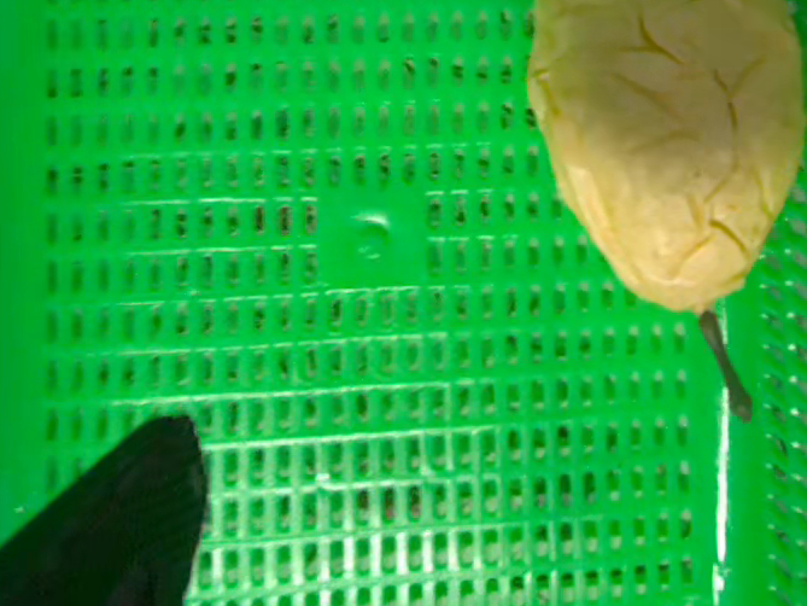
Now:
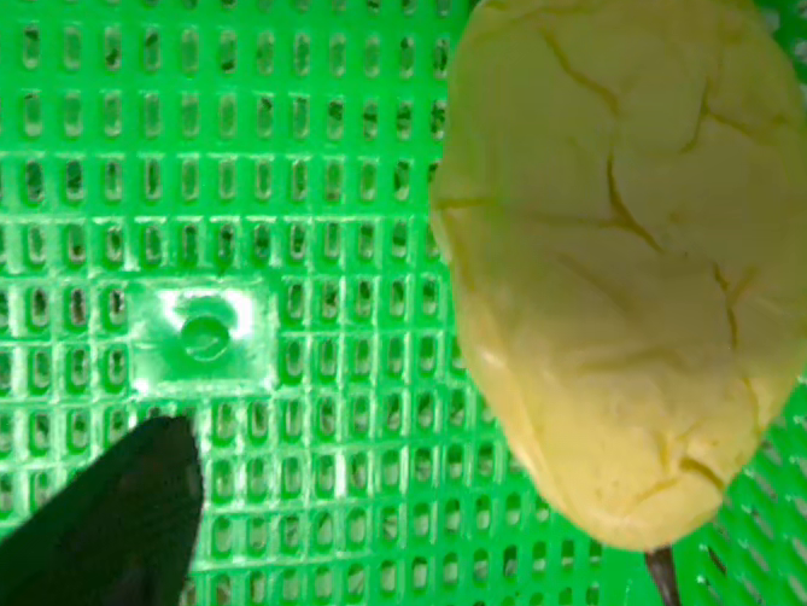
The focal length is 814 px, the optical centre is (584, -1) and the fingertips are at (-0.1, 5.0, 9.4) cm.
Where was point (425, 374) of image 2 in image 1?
[533, 274]
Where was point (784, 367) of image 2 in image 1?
[775, 148]
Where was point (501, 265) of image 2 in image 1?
[575, 91]
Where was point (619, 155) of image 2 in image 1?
[646, 11]
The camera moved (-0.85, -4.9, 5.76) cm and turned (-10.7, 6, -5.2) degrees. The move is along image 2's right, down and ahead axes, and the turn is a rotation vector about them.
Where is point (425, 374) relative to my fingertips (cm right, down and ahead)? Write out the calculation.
Match in image 1: (533, 274)
Lens distortion: small
With the camera's turn undone = (533, 274) rotated by (10.7, -6, 5.2) degrees = (433, 106)
Shift in y = 106 − 374 = -268 px
Pixels from centre = 106 − (-1) = 107 px
Depth = (focal length × move down − pixels from centre × move ahead) ÷ shift = (814 × (-4.9) − 107 × 5.76) ÷ (-268) = (-3988.6 − 616.32) ÷ (-268) = -4604.92 ÷ (-268) = 17.2 cm
Right of the camera ≈ -3.4 cm
Down from the camera ≈ 7.4 cm
Offset = (right, down, depth) − fingertips = (-3.4, 7.4, 17.2) − (-0.1, 5.0, 9.4) = (-3.3, 2.4, 7.8) cm
Between the fingers? no
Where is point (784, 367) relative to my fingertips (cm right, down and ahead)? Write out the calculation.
Match in image 1: (775, 148)
Lens distortion: small
With the camera's turn undone = (775, 148) rotated by (10.7, -6, 5.2) degrees = (677, 5)
Shift in y = 5 − 367 = -362 px
Pixels from centre = 5 − (-1) = 6 px
Depth = (focal length × move down − pixels from centre × move ahead) ÷ shift = (814 × (-4.9) − 6 × 5.76) ÷ (-362) = (-3988.6 − 34.56) ÷ (-362) = -4023.16 ÷ (-362) = 11.1 cm
Right of the camera ≈ 2.7 cm
Down from the camera ≈ 4.7 cm
Offset = (right, down, depth) − fingertips = (2.7, 4.7, 11.1) − (-0.1, 5.0, 9.4) = (2.8, -0.3, 1.7) cm
Between the fingers? no
